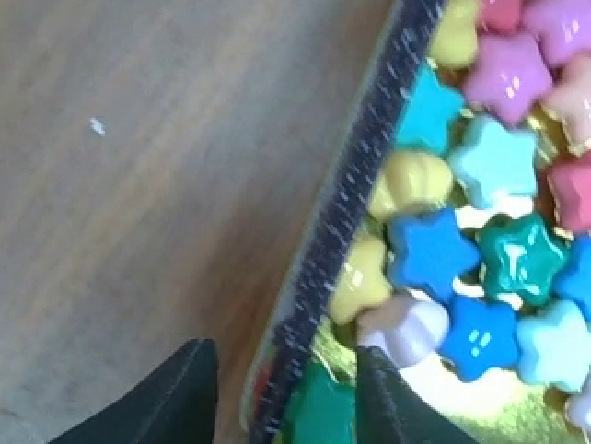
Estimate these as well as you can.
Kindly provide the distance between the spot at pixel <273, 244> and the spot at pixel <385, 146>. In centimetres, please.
around 6 centimetres

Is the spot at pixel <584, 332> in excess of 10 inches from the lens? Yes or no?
no

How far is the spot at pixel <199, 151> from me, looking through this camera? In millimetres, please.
around 190 millimetres

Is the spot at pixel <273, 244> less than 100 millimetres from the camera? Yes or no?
no

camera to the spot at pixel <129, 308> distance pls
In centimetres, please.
around 19 centimetres

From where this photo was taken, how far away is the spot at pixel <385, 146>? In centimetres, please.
around 14 centimetres

